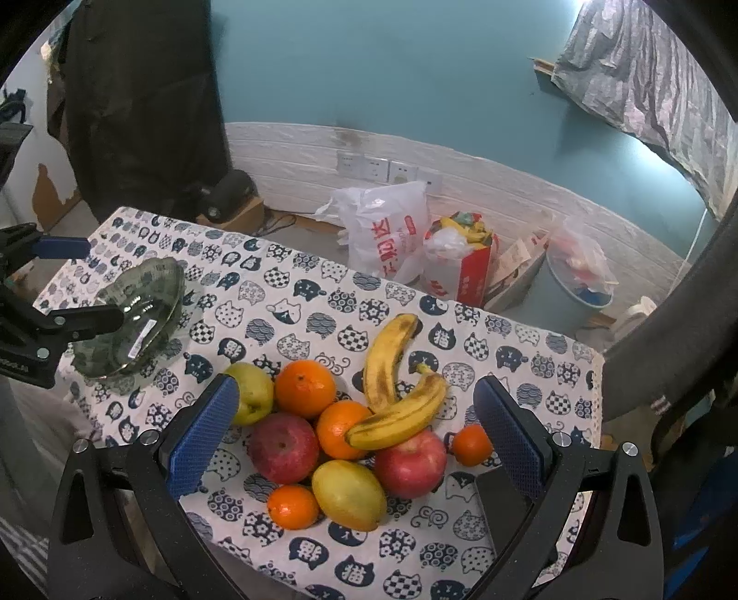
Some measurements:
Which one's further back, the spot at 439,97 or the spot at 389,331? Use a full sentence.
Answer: Seen from the camera, of the spot at 439,97 and the spot at 389,331 the further one is the spot at 439,97.
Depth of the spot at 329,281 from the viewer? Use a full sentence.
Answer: From where the picture was taken, the spot at 329,281 is about 41.2 centimetres away.
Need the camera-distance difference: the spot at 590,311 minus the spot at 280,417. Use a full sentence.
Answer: The additional distance from the camera to the spot at 590,311, beyond the spot at 280,417, is 28.2 centimetres.
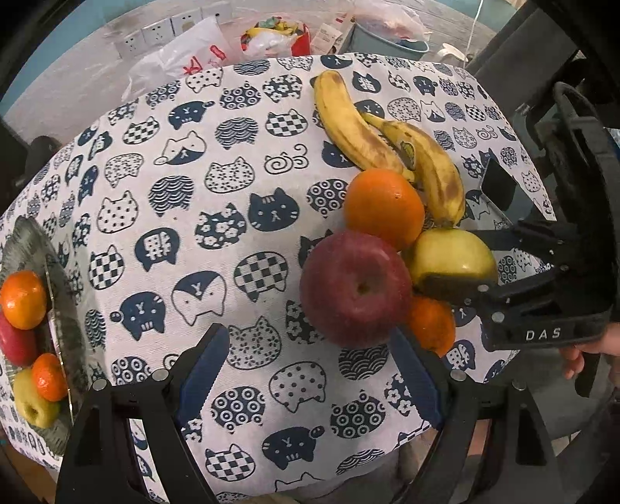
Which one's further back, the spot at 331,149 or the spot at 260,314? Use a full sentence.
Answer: Seen from the camera, of the spot at 331,149 and the spot at 260,314 the further one is the spot at 331,149.
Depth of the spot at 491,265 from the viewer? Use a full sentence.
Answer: From where the picture was taken, the spot at 491,265 is about 13.9 centimetres away.
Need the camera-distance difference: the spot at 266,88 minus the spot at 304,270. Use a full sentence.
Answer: The additional distance from the camera to the spot at 266,88, beyond the spot at 304,270, is 5.9 centimetres.
